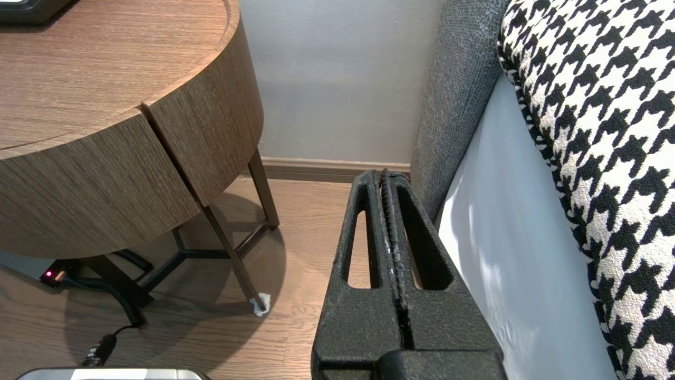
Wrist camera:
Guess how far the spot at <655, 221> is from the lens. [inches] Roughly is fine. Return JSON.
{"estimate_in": 6}
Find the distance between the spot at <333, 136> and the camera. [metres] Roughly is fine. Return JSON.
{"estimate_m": 0.83}
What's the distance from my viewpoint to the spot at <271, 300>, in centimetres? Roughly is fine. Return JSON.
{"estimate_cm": 75}
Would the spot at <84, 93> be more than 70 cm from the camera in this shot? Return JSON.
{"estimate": false}
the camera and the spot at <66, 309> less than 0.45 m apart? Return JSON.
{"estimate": false}
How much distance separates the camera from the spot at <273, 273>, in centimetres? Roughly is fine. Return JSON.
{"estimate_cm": 79}
